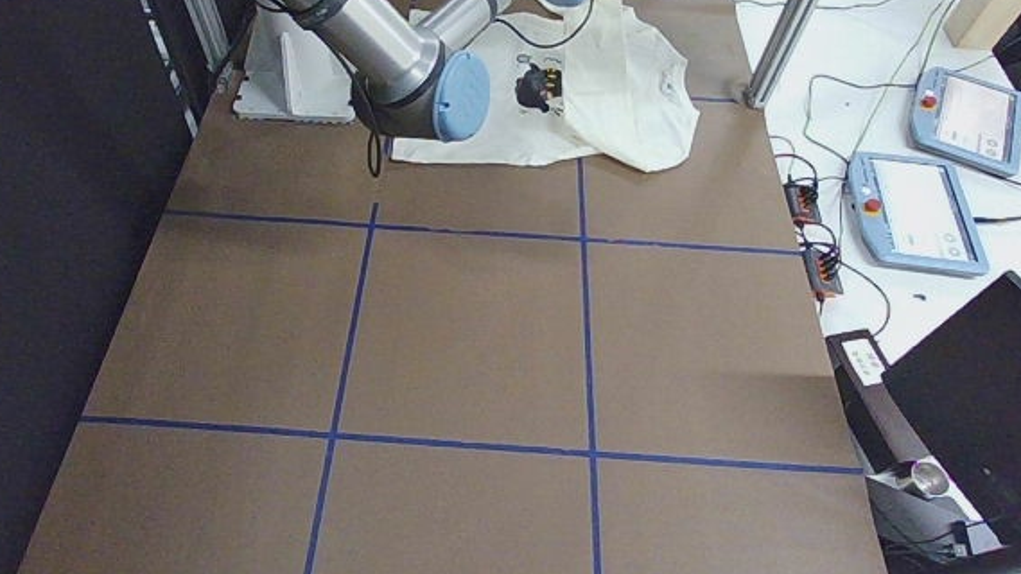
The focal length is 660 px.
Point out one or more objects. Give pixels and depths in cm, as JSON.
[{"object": "black monitor", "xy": [968, 391], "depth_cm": 87.3}, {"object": "metal cup", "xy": [928, 478], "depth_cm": 106.4}, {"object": "black power adapter box", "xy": [883, 436], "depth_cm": 107.1}]
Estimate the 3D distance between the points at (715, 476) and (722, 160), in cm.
65.7
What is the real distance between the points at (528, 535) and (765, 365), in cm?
48.4
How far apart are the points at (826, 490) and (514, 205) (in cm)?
69.3
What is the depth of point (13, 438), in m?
0.95
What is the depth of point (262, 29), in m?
1.36
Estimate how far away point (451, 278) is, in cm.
118.4
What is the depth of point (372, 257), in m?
1.22
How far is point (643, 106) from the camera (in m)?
1.44
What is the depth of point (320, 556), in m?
0.93
